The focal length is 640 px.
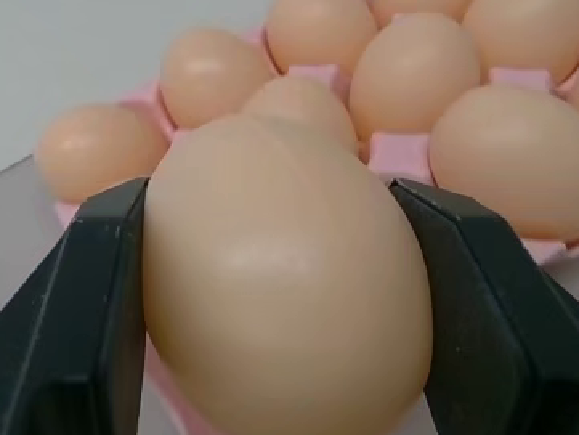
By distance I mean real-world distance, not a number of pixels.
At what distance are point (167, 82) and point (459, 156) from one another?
9.9 cm

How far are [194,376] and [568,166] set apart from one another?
115mm

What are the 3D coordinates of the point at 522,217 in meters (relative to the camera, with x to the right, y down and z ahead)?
(0.056, 0.000, 0.161)

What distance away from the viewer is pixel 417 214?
9.4 cm

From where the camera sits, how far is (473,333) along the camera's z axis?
0.248 feet

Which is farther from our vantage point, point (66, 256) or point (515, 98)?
point (515, 98)

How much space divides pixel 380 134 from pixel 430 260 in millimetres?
103

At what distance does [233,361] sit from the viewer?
0.259 ft

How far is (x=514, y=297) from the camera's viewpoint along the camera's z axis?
0.238 feet

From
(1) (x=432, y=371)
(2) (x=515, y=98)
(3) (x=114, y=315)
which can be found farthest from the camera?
(2) (x=515, y=98)

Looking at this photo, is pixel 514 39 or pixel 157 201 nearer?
pixel 157 201

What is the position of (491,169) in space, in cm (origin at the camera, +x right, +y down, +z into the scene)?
(4.9, -1.2, 16.0)

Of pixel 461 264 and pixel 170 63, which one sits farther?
pixel 170 63

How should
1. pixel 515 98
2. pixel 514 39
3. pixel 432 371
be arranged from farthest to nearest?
pixel 514 39, pixel 515 98, pixel 432 371

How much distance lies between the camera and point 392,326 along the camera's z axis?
80 mm

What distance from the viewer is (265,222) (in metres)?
0.082

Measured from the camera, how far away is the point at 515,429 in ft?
0.232

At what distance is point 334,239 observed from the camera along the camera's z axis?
0.265ft

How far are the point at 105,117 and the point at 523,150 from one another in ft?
0.397

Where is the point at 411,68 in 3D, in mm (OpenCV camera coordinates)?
(35, -44, 188)

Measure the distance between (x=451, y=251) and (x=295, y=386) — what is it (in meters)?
0.026

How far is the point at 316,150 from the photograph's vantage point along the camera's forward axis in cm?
9.3

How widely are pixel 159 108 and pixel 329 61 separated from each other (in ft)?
0.196
